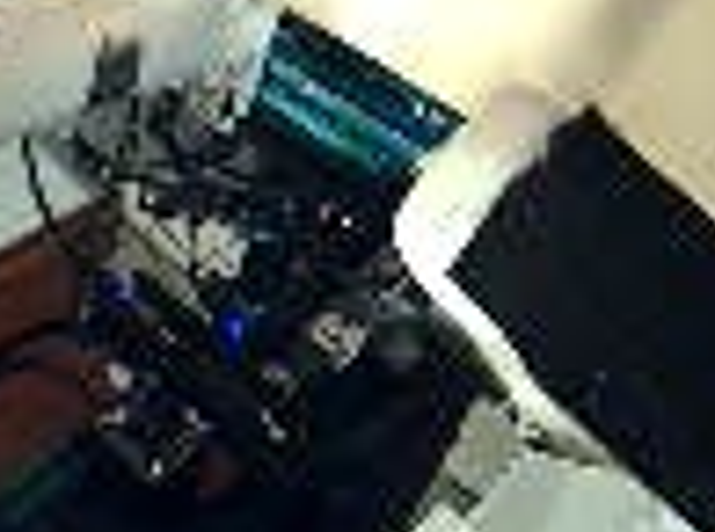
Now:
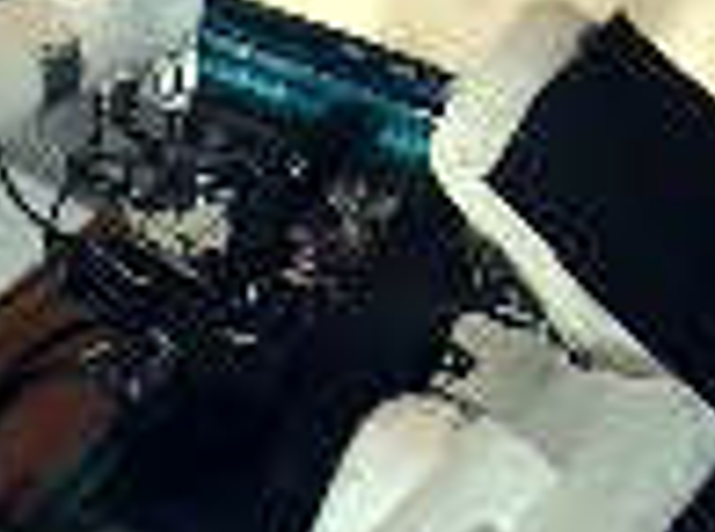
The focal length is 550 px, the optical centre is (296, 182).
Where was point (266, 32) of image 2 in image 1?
[332, 69]
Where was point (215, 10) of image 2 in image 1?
[286, 36]
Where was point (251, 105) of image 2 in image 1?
[299, 140]
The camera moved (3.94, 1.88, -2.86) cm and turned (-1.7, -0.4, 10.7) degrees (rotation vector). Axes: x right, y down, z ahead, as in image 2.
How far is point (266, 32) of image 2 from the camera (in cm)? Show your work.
Same point in image 1: (332, 69)
Lens distortion: small
With the camera's turn undone = (332, 69) rotated by (1.7, 0.4, -10.7) degrees = (313, 47)
Shift in x = 313 - 266 = 47 px
Pixels from centre = 313 - 296 = 17 px
Depth = (focal length × move right - pixels from centre × move ahead) / shift = (550 × 3.94 - 17 × (-2.86)) / 47 = (2167 - (-48.62)) / 47 = 2215.62 / 47 = 47.1 cm
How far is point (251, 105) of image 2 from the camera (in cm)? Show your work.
Same point in image 1: (299, 140)
Lens distortion: small
With the camera's turn undone = (299, 140) rotated by (1.7, 0.4, -10.7) degrees = (293, 123)
Shift in x = 293 - 251 = 42 px
Pixels from centre = 293 - 296 = -3 px
Depth = (focal length × move right - pixels from centre × move ahead) / shift = (550 × 3.94 - (-3) × (-2.86)) / 42 = (2167 - 8.58) / 42 = 2158.42 / 42 = 51.4 cm
